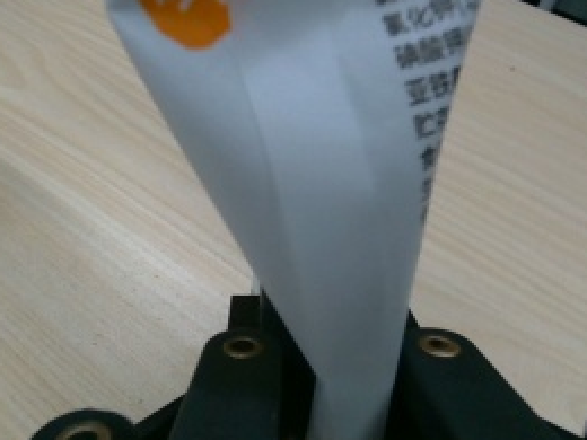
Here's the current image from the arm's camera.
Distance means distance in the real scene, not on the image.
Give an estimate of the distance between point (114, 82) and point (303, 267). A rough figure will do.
~0.23 m
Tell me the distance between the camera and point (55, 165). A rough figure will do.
~0.21 m
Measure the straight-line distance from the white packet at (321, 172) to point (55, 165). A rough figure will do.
~0.19 m
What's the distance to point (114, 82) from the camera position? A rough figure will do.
~0.25 m
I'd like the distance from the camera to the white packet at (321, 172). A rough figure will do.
~0.06 m
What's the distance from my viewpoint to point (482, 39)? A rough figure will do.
~0.36 m
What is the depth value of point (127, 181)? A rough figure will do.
~0.21 m
